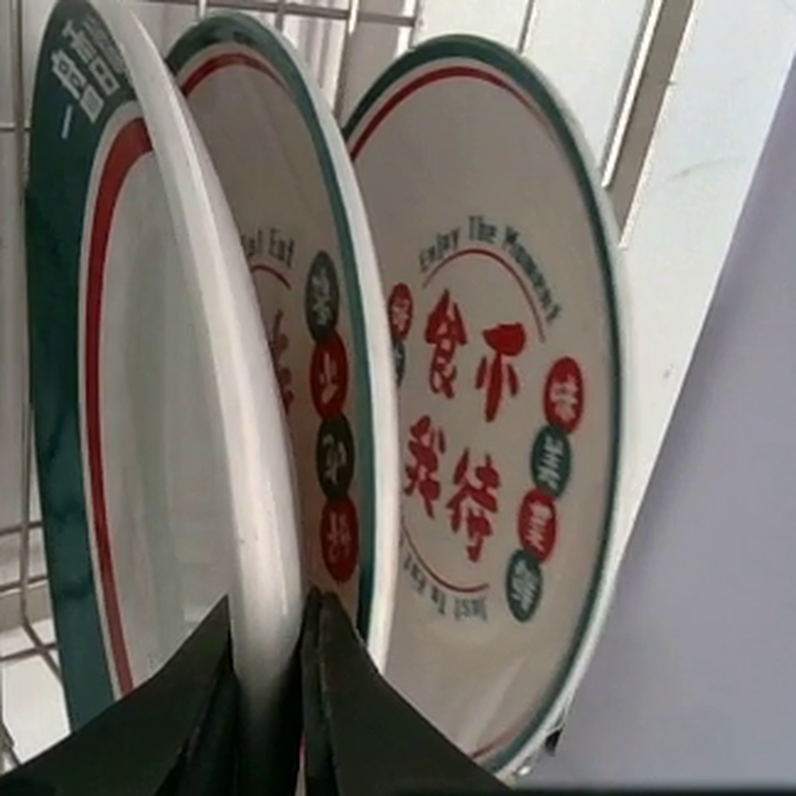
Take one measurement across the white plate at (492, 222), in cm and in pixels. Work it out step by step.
True size ≈ 17.0 cm
Edge pixels: (470, 38), (525, 761)
Size in pixels = √((525 - 470)² + (761 - 38)²) = 725 px
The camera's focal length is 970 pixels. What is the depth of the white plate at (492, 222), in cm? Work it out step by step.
Depth = focal length · true size / size in pixels = 970 · 17.0 / 725 = 22.7 cm
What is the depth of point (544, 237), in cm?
22.4
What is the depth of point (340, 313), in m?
0.17
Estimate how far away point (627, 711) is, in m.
0.74
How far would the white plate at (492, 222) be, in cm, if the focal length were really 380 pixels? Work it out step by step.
Depth = focal length · true size / size in pixels = 380 · 17.0 / 725 = 8.9 cm
